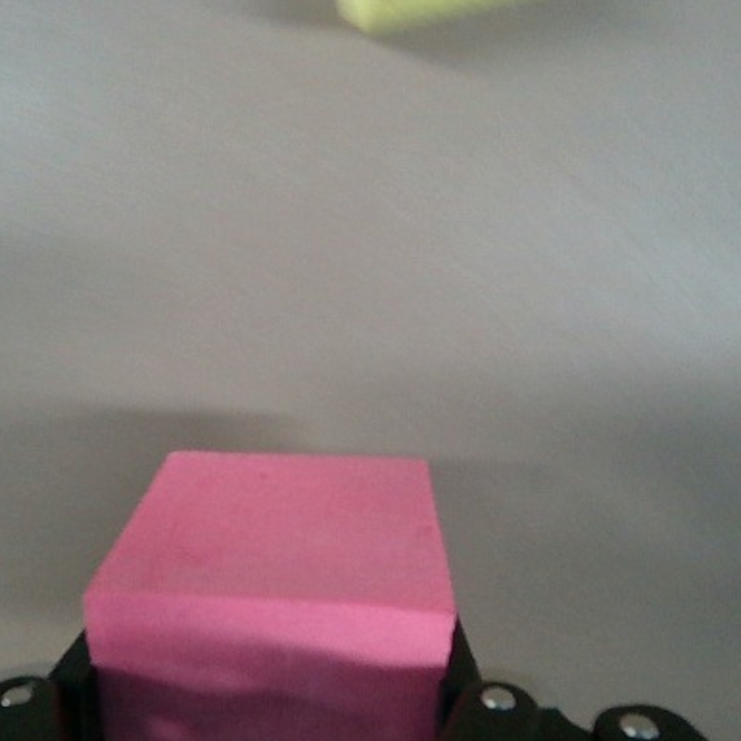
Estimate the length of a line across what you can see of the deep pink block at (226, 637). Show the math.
True span ≈ 6.2 cm
Opposite edges: (89, 637), (450, 637)
Apparent span = 450 − 89 = 361 px
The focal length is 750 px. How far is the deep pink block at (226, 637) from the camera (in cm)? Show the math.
Distance = focal length × true span / apparent span = 750 × 6.2 / 361 = 12.9 cm
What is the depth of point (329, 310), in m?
0.232
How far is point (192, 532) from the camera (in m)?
0.149
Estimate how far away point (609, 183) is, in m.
0.230
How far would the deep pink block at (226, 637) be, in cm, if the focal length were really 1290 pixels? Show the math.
Distance = focal length × true span / apparent span = 1290 × 6.2 / 361 = 22.2 cm
